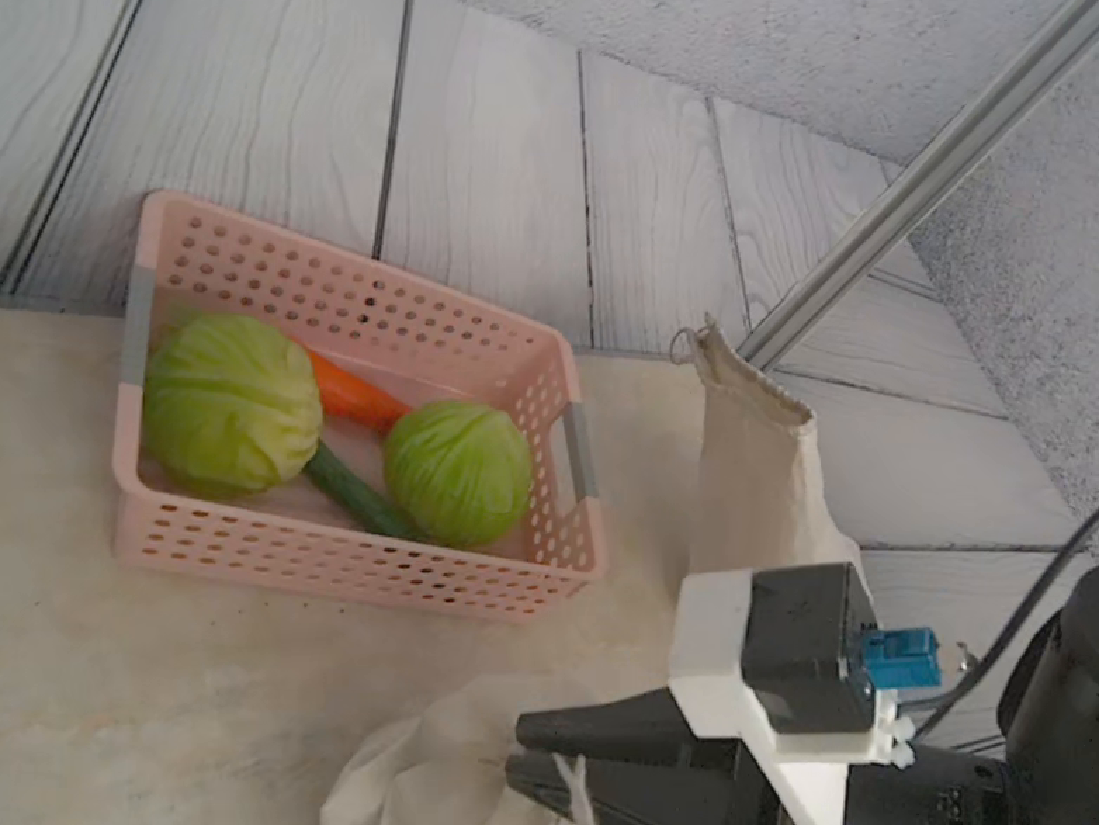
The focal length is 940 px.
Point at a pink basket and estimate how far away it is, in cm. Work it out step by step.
Location: (394, 326)
Opposite edges: (340, 598), (390, 266)
Apparent size = √((390 − 340)² + (598 − 266)²) = 336 px
True size ≈ 21.5 cm
Depth = focal length × true size ÷ apparent size = 940 × 21.5 ÷ 336 = 60.1 cm
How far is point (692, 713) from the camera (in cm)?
23.6
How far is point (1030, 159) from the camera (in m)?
0.849
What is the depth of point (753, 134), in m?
0.767
